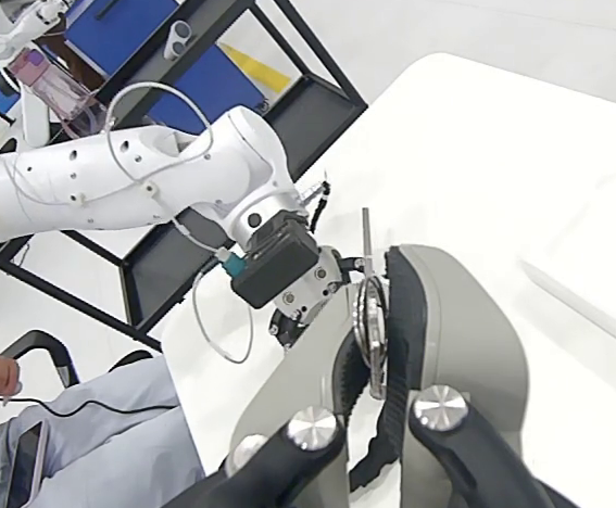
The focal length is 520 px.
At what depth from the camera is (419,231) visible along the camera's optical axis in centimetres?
58.7

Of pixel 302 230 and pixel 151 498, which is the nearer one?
pixel 302 230

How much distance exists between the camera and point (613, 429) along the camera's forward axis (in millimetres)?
348

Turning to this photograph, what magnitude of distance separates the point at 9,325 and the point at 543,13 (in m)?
2.868

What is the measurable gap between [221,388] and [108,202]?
262 mm

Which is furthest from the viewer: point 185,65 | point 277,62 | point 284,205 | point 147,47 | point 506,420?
point 277,62

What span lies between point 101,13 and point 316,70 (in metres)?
0.807

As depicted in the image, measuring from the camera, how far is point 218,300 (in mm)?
761

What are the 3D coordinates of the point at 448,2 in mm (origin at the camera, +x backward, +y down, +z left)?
(-1908, -935, -506)

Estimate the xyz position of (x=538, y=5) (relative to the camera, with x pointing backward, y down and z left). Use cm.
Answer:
(-156.7, -78.6, -71.0)

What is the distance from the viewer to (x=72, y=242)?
2.932 metres

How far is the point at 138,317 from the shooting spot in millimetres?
1281

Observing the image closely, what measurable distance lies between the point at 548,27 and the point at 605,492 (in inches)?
59.80

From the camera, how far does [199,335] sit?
2.440ft

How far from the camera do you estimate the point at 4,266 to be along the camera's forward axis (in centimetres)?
111.2

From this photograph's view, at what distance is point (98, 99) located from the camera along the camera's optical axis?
1296 millimetres

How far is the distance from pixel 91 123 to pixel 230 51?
188.5cm

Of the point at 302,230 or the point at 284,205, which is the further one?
the point at 284,205

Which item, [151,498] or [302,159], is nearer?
[151,498]

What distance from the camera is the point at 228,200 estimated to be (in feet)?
1.691

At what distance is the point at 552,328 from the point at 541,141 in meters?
0.221

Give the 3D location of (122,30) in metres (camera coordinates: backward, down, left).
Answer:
(-2.079, -0.824, 0.688)

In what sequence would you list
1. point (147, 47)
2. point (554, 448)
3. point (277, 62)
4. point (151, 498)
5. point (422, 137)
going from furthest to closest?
point (277, 62) > point (147, 47) > point (151, 498) > point (422, 137) > point (554, 448)
